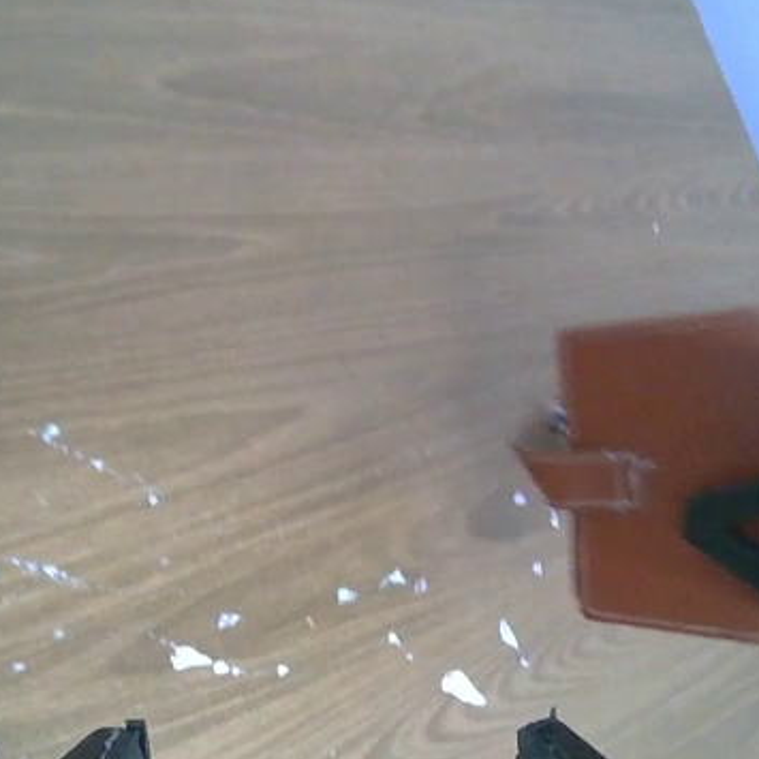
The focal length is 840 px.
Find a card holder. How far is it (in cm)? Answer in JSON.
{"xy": [676, 403], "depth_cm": 27.1}
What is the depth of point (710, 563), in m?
0.27
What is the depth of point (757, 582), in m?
0.25
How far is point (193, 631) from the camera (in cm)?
28.0
